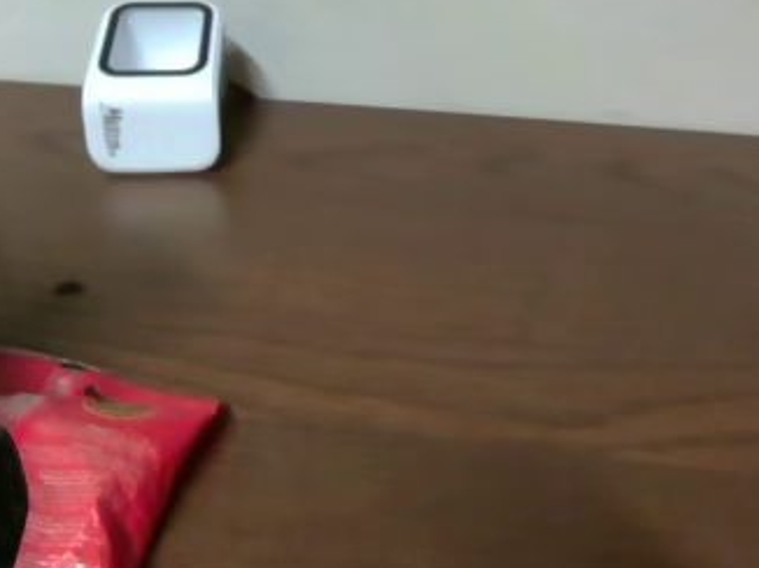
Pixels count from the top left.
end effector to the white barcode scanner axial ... 15.6 inches
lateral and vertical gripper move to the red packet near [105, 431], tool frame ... left 4.1 inches; down 4.4 inches
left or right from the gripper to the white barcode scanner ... left
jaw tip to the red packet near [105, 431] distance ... 8.2 inches
